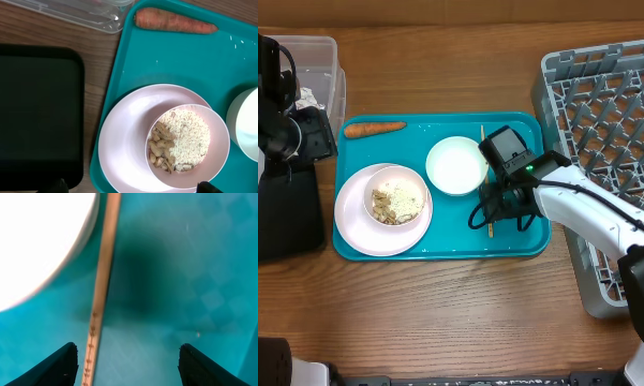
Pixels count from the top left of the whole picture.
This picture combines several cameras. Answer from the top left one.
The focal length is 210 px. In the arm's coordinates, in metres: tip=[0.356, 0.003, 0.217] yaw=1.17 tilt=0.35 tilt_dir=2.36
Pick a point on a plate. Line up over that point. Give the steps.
Plate: at (126, 147)
Going straight down, the gripper lands at: (111, 121)
Gap right in the image ~ 0.022 m
Gap up in the image ~ -0.042 m
Image right, in the arm's axes = (cos(yaw), sin(yaw)) = (cos(1.17), sin(1.17)) = (0.390, 0.921)
Image up, in the arm's axes = (-sin(yaw), cos(yaw)) = (-0.921, 0.390)
Move = gap right * image right + gap up * image up = 0.022 * (0.390, 0.921) + (-0.042) * (-0.921, 0.390) = (0.047, 0.004) m
Goal = tip + move = (0.356, 0.003) + (0.047, 0.004) = (0.403, 0.007) m
Length of the move = sqrt(0.047**2 + 0.004**2) = 0.047 m
Already lined up (within 0.02 m)? 0.047 >= 0.02, so no
